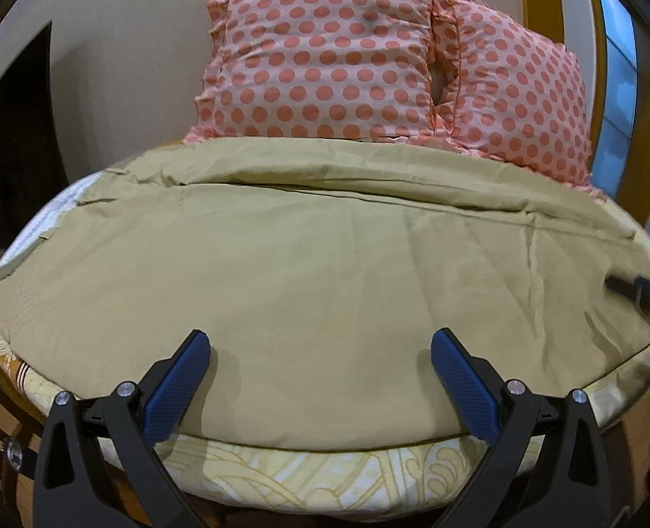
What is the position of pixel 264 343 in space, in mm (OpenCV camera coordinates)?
(-28, 37, 119)

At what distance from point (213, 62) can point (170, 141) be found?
0.777ft

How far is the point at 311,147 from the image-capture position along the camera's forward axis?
34.3cm

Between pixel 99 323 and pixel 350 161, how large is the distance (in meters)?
0.254

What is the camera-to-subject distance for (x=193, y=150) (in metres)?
0.352

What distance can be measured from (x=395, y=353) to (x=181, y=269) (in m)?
0.137

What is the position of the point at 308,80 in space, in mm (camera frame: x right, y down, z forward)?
(-27, -309, 373)

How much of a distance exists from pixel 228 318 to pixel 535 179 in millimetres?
417

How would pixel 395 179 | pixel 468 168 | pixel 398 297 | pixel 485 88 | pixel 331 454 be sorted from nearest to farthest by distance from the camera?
1. pixel 331 454
2. pixel 398 297
3. pixel 395 179
4. pixel 468 168
5. pixel 485 88

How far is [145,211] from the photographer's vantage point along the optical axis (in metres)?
0.211

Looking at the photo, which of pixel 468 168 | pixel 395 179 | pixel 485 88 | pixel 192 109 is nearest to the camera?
pixel 395 179

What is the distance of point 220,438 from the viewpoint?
8.1cm

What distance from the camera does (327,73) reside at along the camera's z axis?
1.212 ft

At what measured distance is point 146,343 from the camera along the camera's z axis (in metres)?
0.110

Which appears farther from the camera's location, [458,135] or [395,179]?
[458,135]

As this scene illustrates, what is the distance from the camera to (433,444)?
0.270ft

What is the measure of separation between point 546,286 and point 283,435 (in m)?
0.196

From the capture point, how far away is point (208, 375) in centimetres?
10.3

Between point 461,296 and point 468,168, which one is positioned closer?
point 461,296

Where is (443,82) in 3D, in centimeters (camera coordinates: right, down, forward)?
(26.1, -39.7, 44.4)

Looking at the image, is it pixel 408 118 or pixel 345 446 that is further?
pixel 408 118

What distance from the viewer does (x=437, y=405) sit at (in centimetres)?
9.3

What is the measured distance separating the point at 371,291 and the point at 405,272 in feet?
0.091
